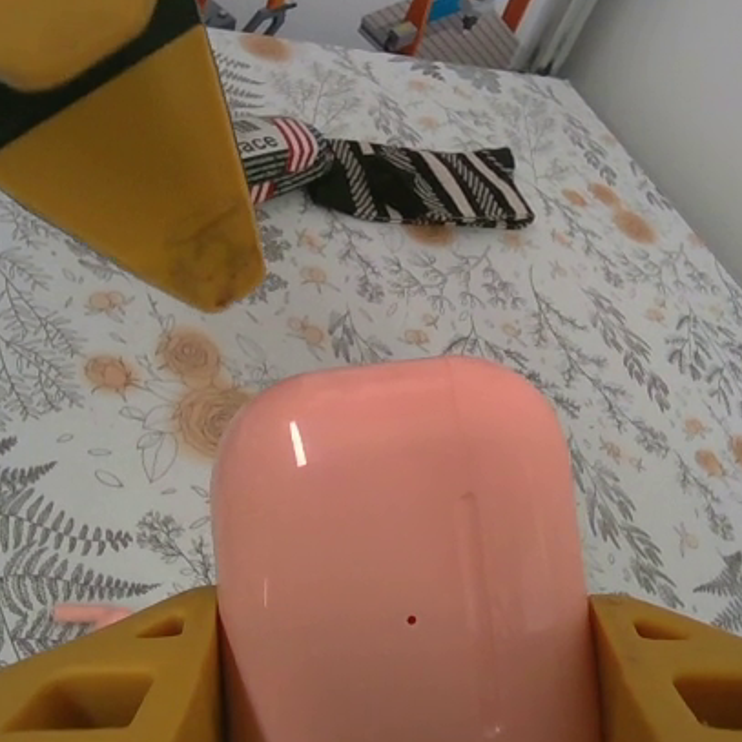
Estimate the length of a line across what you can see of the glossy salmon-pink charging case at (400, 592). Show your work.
Actual size ≈ 4.2 cm
Opposite edges: (219, 605), (583, 579)
Size in pixels = sqrt((583 - 219)^2 + (605 - 579)^2) = 365 px
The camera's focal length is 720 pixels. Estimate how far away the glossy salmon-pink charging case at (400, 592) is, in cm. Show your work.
Depth = focal length * actual size / size in pixels = 720 * 4.2 / 365 = 8.3 cm
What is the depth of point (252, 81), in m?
0.53
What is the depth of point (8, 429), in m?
0.29
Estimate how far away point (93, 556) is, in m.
0.28
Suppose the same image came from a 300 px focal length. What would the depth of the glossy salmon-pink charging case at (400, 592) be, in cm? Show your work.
Depth = focal length * actual size / size in pixels = 300 * 4.2 / 365 = 3.5 cm
